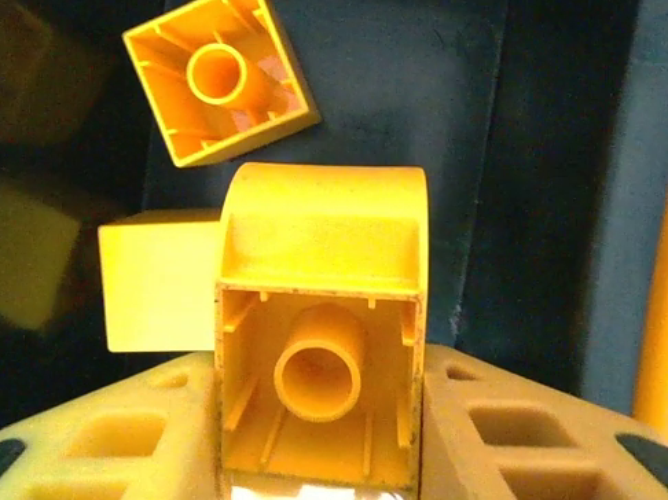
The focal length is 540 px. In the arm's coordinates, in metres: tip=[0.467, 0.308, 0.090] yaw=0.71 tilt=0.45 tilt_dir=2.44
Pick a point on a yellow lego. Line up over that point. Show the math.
Yellow lego: at (213, 62)
Where the gripper would land: (315, 381)
Error right in the image ≈ -0.024 m
Error up in the image ≈ 0.061 m
Image right, in the arm's axes = (cos(yaw), sin(yaw)) = (cos(0.71), sin(0.71)) = (0.758, 0.652)
Image up, in the arm's axes = (-sin(yaw), cos(yaw)) = (-0.652, 0.758)
Move = error right × image right + error up × image up = -0.024 × (0.758, 0.652) + 0.061 × (-0.652, 0.758) = (-0.058, 0.031) m
Target = tip + move = (0.467, 0.308) + (-0.058, 0.031) = (0.409, 0.339) m
Distance to move = √((-0.058)² + 0.031²) = 0.066 m
Lined up before moving (within 0.02 m)? 0.066 ≥ 0.02, so no
